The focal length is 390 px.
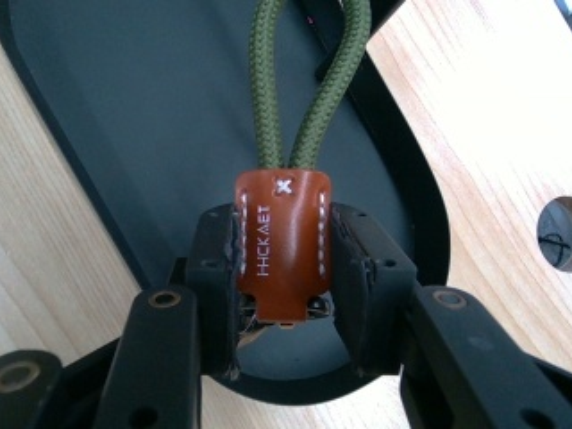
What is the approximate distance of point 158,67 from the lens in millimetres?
202

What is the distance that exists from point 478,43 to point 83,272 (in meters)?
0.270

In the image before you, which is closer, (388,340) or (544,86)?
(388,340)

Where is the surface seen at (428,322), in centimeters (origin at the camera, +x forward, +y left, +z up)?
(6.7, -2.3, -1.8)

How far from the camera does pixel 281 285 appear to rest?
9.5 cm

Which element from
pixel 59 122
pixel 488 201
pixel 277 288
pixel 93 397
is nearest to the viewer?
pixel 93 397

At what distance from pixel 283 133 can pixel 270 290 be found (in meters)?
0.139

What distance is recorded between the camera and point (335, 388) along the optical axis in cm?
19.3

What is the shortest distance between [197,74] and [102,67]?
4.9cm

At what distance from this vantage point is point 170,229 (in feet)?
0.650

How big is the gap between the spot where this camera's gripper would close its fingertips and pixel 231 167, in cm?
10.5

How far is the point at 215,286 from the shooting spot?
0.073 meters

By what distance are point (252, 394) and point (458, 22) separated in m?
0.250

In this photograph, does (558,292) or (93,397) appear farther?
(558,292)

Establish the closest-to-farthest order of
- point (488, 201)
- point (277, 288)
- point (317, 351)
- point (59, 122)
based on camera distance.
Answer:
point (277, 288)
point (59, 122)
point (317, 351)
point (488, 201)

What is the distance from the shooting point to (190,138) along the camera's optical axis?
0.204m

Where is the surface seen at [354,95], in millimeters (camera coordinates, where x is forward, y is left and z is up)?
(225, -39, 67)

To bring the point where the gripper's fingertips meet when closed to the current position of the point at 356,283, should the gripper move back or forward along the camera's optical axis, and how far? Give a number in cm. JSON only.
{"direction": "back", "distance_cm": 3.2}

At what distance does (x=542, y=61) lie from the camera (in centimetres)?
26.8

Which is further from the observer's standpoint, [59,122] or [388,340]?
[59,122]

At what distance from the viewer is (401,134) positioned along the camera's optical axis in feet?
0.686

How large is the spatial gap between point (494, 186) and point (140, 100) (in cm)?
21.6

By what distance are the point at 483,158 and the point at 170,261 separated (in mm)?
198

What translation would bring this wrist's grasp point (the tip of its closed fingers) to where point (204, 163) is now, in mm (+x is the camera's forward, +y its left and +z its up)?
(92, 42, 34)

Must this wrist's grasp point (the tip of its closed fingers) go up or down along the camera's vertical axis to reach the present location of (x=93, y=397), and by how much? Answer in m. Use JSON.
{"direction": "down", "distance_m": 0.023}

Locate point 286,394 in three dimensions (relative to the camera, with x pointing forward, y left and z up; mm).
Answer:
(190, 0, -88)

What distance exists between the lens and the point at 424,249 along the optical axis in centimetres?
22.3
